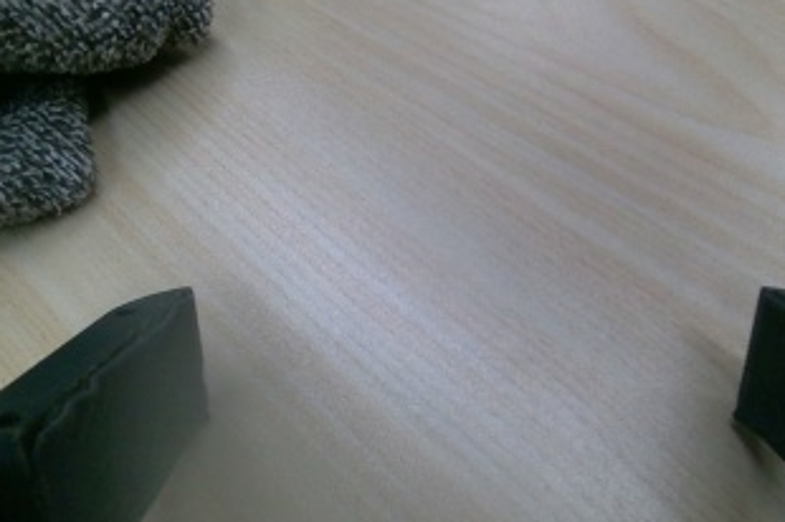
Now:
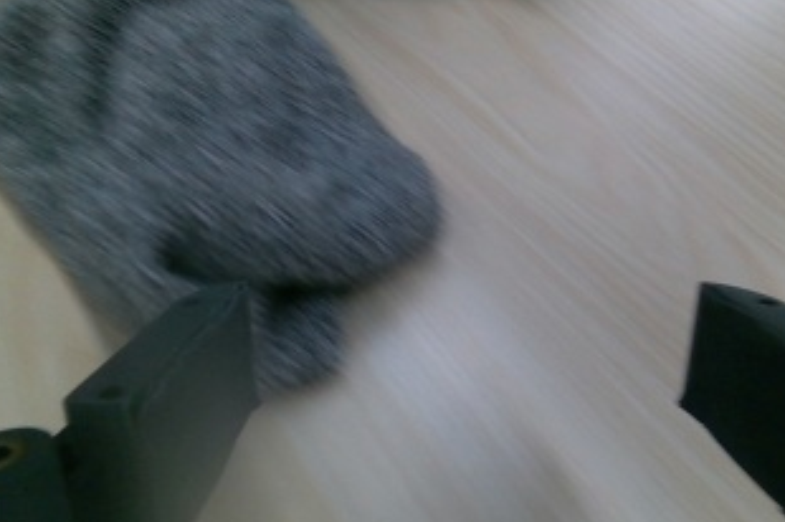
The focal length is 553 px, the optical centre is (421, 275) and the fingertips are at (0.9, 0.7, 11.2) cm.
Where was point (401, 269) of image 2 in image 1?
[171, 70]
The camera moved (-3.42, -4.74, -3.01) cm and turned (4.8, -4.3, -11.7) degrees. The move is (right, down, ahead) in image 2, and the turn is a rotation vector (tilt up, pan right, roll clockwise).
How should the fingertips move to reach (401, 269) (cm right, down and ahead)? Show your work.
Match in image 1: (171, 70)
Lens distortion: small
Without the rotation = (171, 70) rotated by (-4.8, 4.3, 11.7) degrees = (265, 86)
Parallax in y = 86 - 269 = -183 px
Pixels from centre = 86 - 275 = -189 px
Depth = (focal length * move down - pixels from centre * move ahead) / parallax = (553 * (-4.74) - (-189) * (-3.01)) / (-183) = (-2621.22 - 568.89) / (-183) = -3190.11 / (-183) = 17.4 cm
Right of the camera = (x - centre x) * depth / focal length = (401 - 421) * 17.4 / 553 = -0.6 cm
Down from the camera = (y - centre y) * depth / focal length = (269 - 275) * 17.4 / 553 = -0.2 cm
From the fingertips = (right, down, depth) - fingertips = (-0.6, -0.2, 17.4) - (0.9, 0.7, 11.2) = (-1.5, -0.9, 6.2) cm
Would the fingertips close on that exact spot? no
